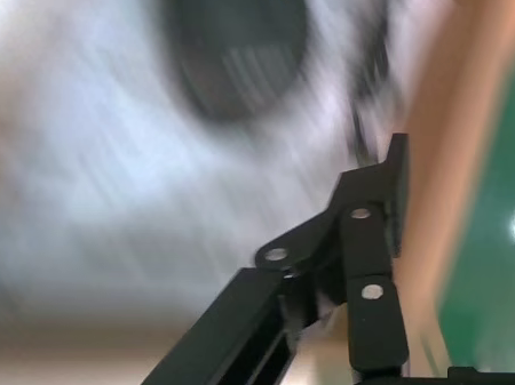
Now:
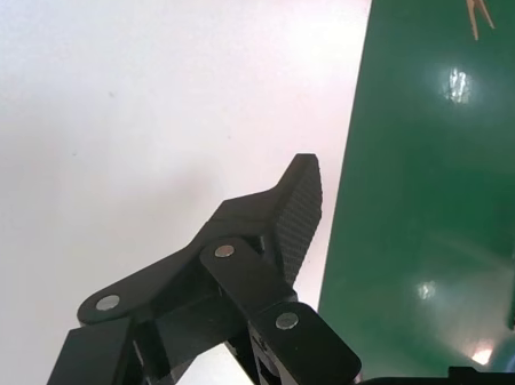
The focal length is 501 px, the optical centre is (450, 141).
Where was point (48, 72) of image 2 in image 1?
out of view
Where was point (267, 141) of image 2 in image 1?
out of view
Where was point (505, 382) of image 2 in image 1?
on the gripper
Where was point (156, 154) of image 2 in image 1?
out of view
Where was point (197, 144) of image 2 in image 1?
out of view
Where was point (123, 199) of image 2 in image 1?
out of view
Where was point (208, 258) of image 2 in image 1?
on the gripper
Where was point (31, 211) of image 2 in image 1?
out of view
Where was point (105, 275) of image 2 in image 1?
out of view
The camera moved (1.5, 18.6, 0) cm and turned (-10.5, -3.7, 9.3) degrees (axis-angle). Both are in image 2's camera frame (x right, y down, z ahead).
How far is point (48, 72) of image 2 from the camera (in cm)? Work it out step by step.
Same point in image 1: out of view, so can't triangulate
Depth ≈ 19.7 cm
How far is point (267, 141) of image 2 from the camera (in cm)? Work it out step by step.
Same point in image 1: out of view, so can't triangulate
Depth ≈ 26.3 cm
